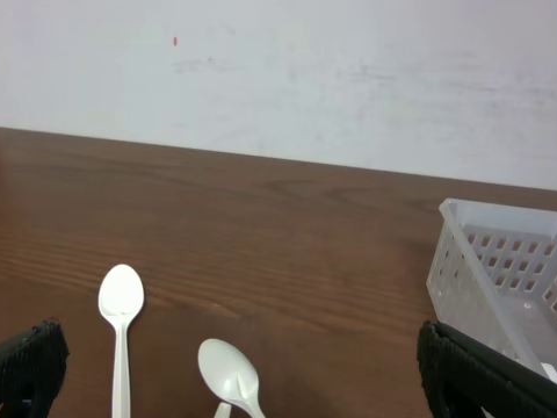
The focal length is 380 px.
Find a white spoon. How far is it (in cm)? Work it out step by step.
Position in the image: (226, 367)
Edge pixels: (218, 395), (250, 363)
Size in the image = sqrt((250 - 218)**2 + (395 - 363)**2) = 45 px
Real size ~ 3.3 cm
Distance = focal length * real size / size in the image = 380 * 3.3 / 45 = 27.9 cm
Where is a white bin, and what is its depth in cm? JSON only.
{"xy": [518, 279], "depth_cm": 34.4}
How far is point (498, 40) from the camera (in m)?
0.466
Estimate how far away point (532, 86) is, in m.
0.487
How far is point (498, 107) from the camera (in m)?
0.507
